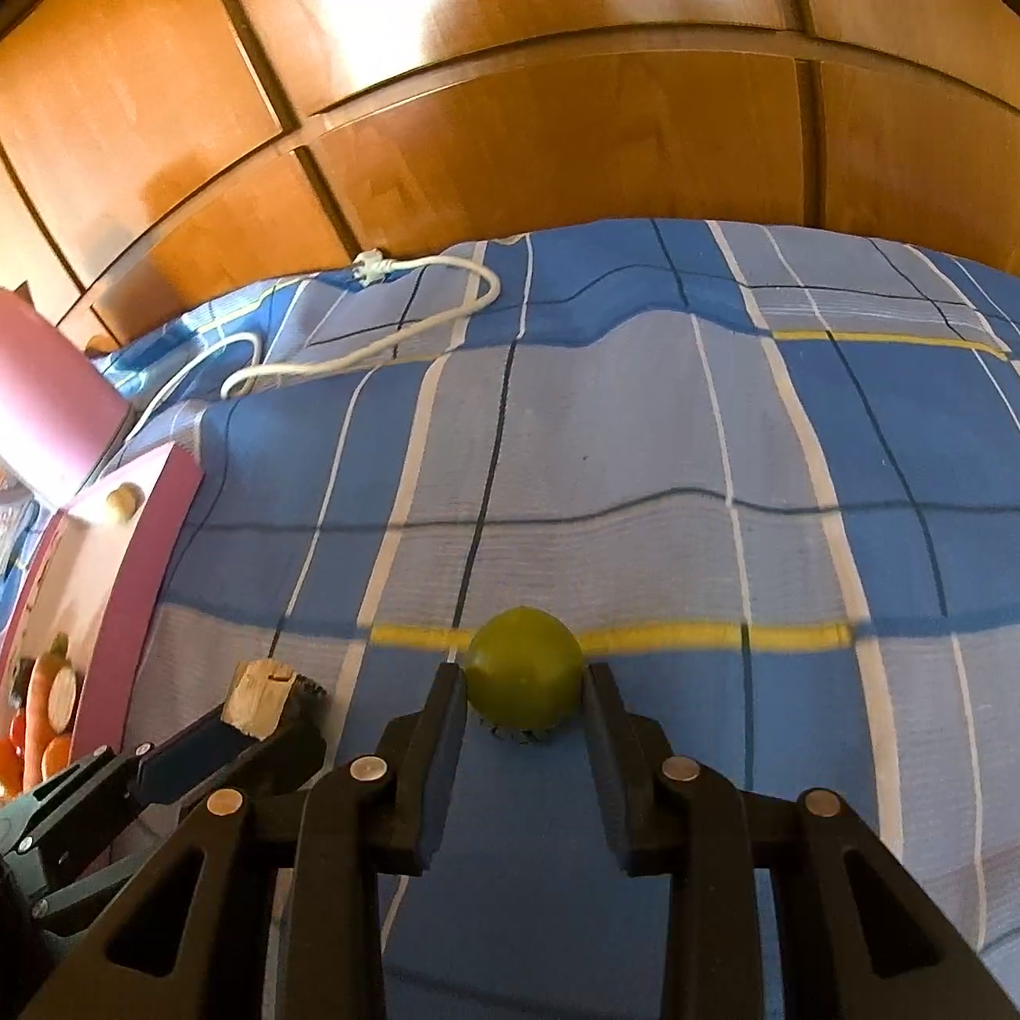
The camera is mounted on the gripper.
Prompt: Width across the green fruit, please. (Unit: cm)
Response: around 3.1 cm

